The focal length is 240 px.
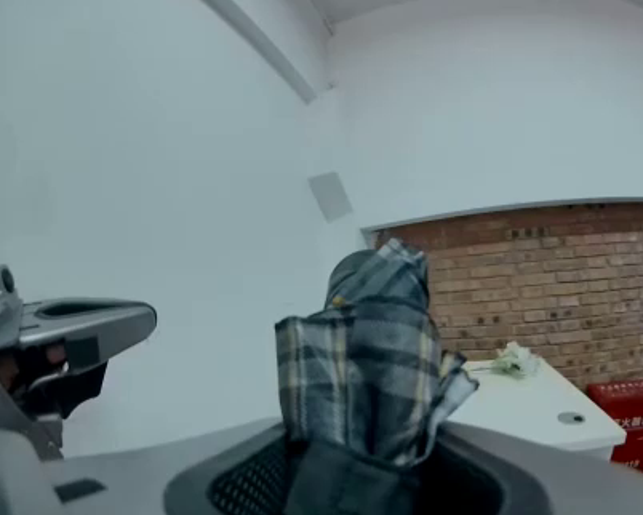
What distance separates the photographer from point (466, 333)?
1020 millimetres

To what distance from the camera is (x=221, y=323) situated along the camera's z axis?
602 millimetres

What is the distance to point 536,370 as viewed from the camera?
0.545m

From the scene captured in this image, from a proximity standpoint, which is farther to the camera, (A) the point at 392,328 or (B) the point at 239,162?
(B) the point at 239,162

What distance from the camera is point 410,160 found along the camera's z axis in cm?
114.4

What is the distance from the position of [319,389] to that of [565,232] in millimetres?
1426

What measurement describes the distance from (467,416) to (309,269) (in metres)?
0.803

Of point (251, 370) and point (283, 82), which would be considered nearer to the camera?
point (251, 370)

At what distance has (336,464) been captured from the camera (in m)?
0.065

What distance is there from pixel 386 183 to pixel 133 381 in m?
1.227

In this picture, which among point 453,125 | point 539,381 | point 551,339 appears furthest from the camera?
point 453,125

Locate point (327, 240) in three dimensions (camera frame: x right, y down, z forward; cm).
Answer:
(2.8, -8.6, 123.5)

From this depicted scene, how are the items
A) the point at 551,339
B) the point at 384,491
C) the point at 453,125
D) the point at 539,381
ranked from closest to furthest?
the point at 384,491 → the point at 539,381 → the point at 551,339 → the point at 453,125

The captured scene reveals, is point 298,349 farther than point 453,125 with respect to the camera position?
No

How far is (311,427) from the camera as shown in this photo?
0.241 feet

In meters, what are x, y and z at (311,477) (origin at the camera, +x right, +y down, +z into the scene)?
(-0.006, 0.078, 0.065)

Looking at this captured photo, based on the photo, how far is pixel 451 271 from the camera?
1.110 m

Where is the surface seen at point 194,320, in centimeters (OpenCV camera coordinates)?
(-30.6, 14.1, 53.5)

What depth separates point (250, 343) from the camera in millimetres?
674

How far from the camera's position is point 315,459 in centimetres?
6.8

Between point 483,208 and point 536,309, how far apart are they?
55.4cm

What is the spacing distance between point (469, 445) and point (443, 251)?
123.6cm

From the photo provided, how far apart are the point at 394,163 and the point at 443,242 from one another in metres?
0.475
